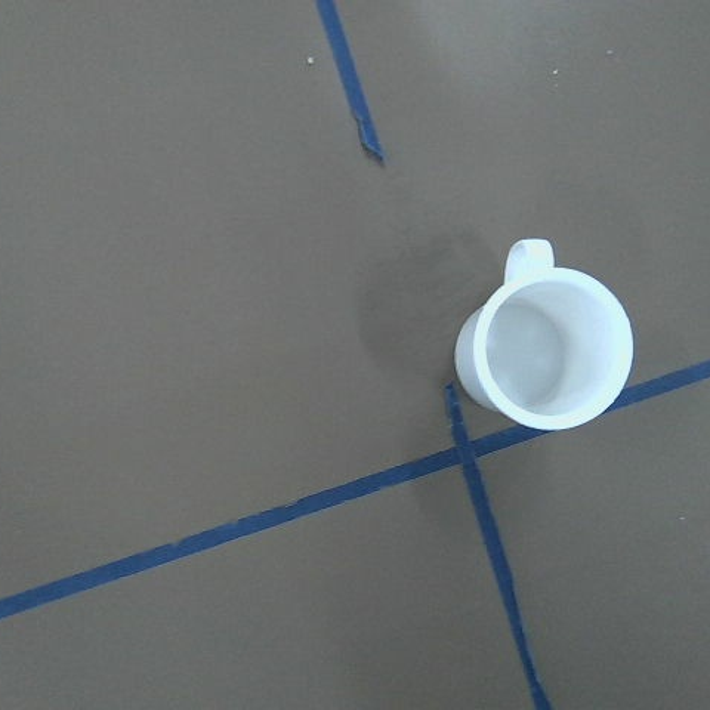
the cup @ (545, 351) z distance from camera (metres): 0.40
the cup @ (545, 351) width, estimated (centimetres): 8
